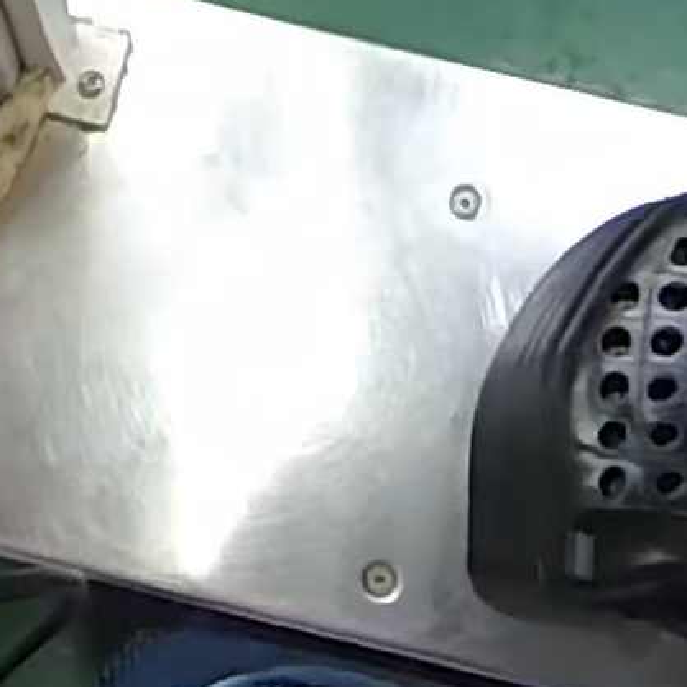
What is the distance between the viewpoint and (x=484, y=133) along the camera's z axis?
514 millimetres

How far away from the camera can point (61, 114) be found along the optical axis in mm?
492

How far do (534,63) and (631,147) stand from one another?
6.3 cm

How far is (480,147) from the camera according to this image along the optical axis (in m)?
0.515

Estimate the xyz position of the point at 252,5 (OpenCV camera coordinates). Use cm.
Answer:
(-4.1, -14.8, 54.8)

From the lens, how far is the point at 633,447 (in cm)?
40.7

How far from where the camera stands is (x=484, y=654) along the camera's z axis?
0.507 meters

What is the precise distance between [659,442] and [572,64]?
0.703 ft

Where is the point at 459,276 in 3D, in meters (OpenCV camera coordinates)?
(0.047, -0.027, 0.524)

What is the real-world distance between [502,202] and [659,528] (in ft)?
0.564

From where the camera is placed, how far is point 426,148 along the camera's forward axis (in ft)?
1.700

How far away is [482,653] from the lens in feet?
1.665

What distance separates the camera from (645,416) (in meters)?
0.410

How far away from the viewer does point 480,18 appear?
55.1 centimetres

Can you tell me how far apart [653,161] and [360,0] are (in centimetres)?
14.3

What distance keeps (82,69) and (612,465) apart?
260mm

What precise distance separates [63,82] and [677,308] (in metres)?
0.250

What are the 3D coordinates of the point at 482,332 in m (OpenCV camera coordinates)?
(0.057, -0.004, 0.524)
